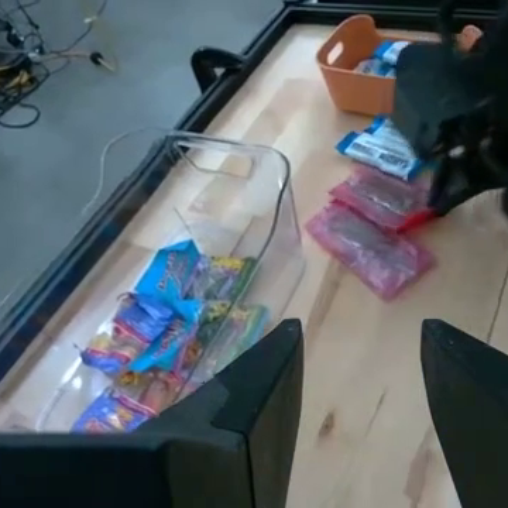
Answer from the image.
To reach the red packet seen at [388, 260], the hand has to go right.
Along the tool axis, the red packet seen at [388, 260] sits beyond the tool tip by 26.1 cm.
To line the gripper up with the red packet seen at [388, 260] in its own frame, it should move 4.5 cm to the right and 7.6 cm down.
